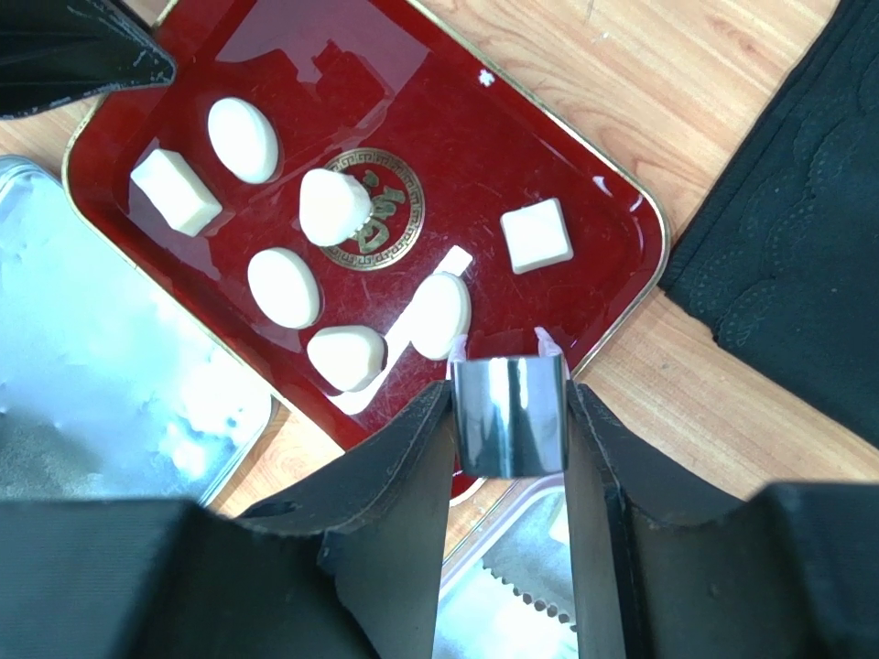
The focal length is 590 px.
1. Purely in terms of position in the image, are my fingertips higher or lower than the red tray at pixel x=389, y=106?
lower
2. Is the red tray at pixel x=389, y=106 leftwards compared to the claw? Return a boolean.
true
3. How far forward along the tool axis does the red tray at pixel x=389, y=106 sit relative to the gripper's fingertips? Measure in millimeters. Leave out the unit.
163
